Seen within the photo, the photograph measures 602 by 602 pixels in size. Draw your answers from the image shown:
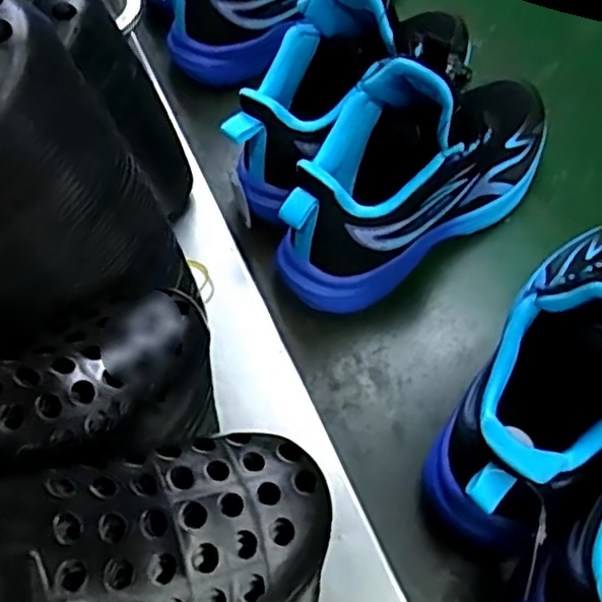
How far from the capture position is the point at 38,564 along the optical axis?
0.692ft

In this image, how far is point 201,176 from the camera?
0.545m

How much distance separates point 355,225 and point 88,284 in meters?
0.177

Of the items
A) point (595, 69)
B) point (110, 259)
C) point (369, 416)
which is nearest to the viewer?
point (110, 259)

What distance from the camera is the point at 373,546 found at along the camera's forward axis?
1.303 feet

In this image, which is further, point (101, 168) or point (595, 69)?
point (595, 69)

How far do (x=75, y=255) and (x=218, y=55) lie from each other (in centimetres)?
35.5

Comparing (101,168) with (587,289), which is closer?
(101,168)

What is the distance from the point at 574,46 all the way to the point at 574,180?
17.9cm

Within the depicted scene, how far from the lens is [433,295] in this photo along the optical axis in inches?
20.41

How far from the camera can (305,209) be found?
1.368 ft

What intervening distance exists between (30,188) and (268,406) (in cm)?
21.0

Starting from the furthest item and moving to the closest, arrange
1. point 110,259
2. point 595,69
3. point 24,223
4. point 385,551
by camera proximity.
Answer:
point 595,69
point 385,551
point 110,259
point 24,223

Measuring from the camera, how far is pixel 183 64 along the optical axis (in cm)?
62.5

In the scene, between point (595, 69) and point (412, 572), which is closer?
point (412, 572)

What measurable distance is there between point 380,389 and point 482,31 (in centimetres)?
41.1

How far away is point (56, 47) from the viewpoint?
279mm

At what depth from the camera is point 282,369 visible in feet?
1.515

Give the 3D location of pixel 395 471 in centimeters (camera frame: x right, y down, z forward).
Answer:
(6.0, 10.9, 44.0)

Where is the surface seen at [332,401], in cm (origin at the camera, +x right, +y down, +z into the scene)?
(2.1, 6.8, 46.4)

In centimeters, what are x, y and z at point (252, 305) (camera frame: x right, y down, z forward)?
(-3.5, 0.3, 49.4)

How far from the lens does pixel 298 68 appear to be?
1.737ft

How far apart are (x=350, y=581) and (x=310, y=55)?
1.238 feet
